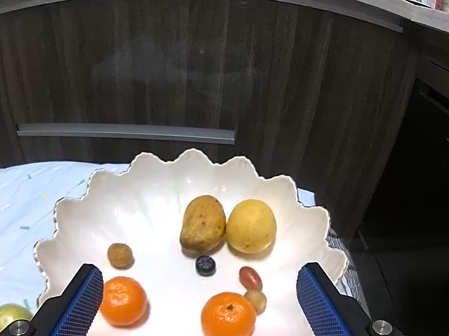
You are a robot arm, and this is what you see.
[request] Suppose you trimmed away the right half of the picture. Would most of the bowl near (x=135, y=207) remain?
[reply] Yes.
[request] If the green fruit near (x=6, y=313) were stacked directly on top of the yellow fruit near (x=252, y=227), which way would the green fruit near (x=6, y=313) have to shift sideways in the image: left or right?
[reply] Right.
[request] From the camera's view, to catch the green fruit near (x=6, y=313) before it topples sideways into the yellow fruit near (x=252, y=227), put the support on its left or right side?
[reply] Right.
